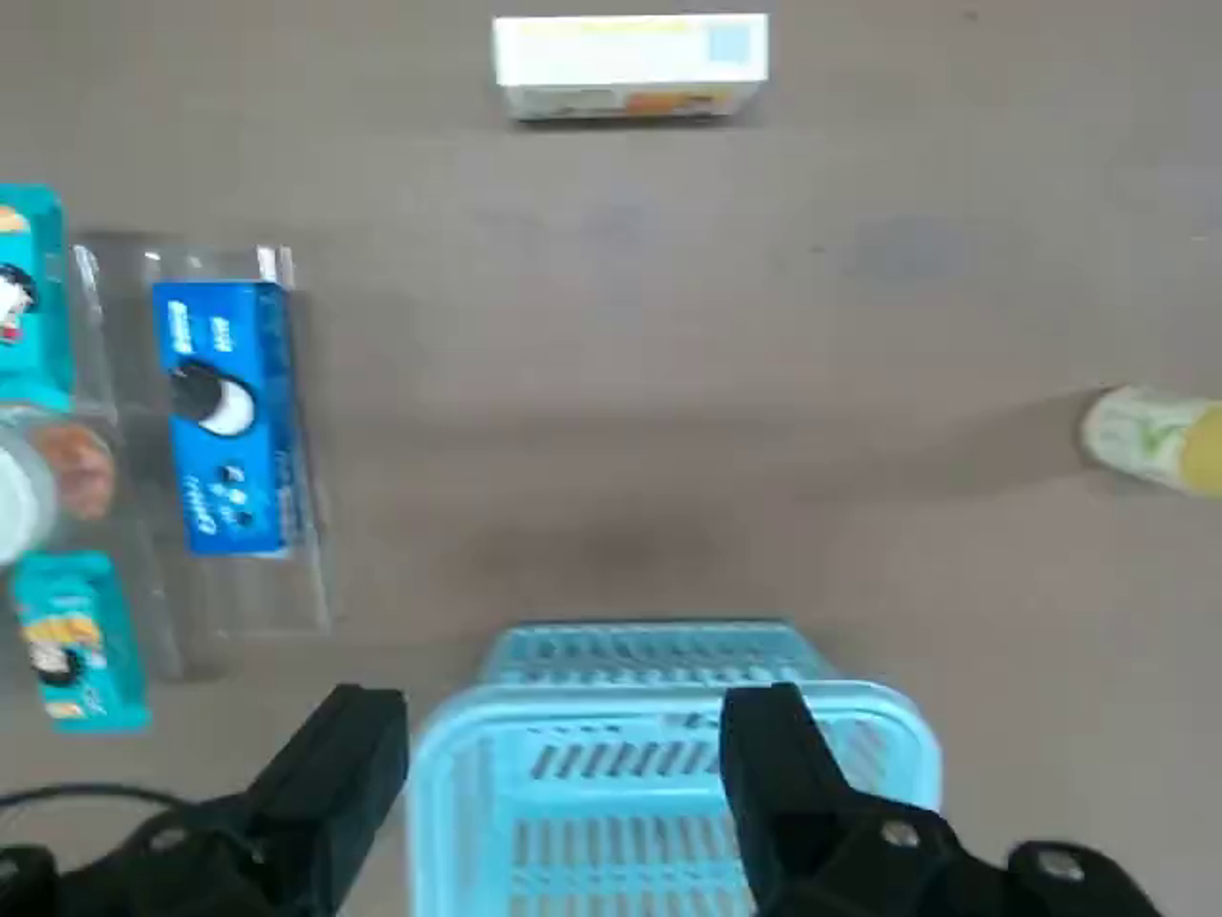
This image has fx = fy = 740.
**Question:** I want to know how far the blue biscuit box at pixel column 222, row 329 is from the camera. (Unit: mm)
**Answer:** It's 454 mm away.

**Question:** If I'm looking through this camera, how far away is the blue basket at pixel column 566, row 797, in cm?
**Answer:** Roughly 63.1 cm.

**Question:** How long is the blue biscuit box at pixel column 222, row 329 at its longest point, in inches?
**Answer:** Roughly 6.9 in at its longest.

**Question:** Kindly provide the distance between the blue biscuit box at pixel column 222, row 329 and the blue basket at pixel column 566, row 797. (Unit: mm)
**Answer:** They're about 456 mm apart.

